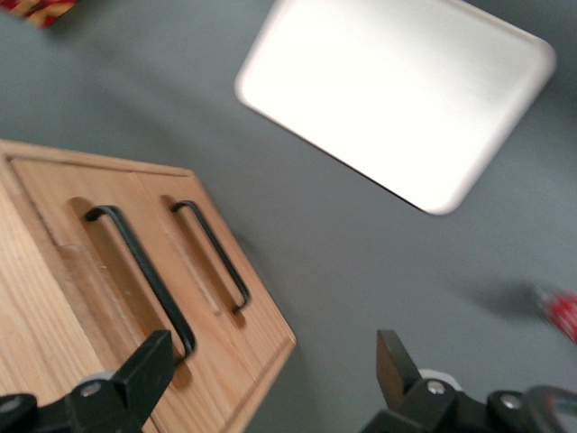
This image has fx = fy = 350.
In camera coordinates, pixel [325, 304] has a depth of 54.3 cm.
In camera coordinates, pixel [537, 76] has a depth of 44.9 cm.
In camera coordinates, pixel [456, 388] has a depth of 9.7 cm.
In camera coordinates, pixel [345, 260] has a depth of 53.1 cm.
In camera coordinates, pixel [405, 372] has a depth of 10.6 cm.
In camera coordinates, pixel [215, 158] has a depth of 57.0 cm.
